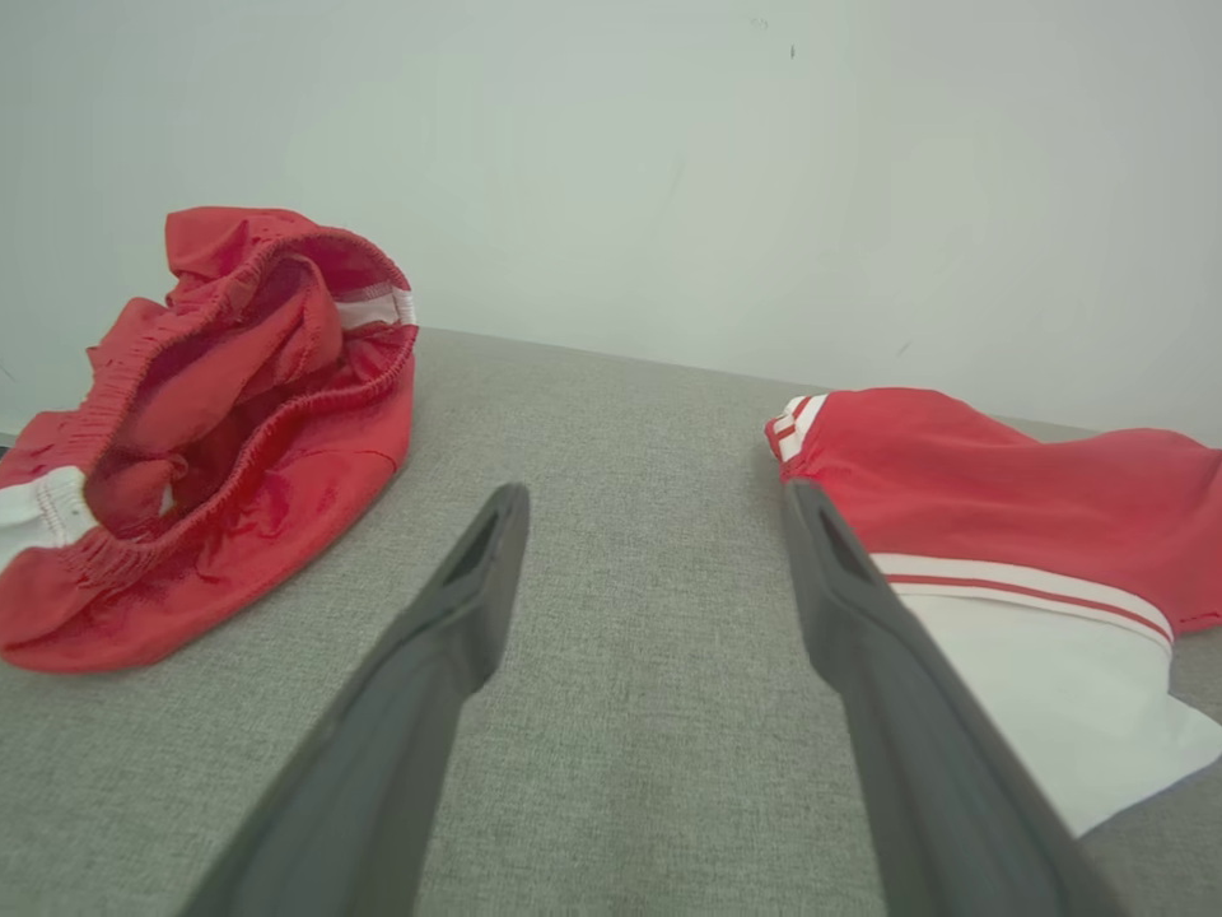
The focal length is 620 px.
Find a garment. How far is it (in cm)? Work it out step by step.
Location: (163, 498)
Opposite edges: (18, 665), (367, 242)
Size in pixels = sqrt((367 - 18)**2 + (665 - 242)**2) = 548 px
Real size ~ 21.3 cm
Depth = focal length * real size / size in pixels = 620 * 21.3 / 548 = 24.1 cm
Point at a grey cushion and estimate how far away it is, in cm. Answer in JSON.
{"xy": [43, 794], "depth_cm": 17.6}
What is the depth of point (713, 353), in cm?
68.4
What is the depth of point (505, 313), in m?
0.672
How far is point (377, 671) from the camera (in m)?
0.071
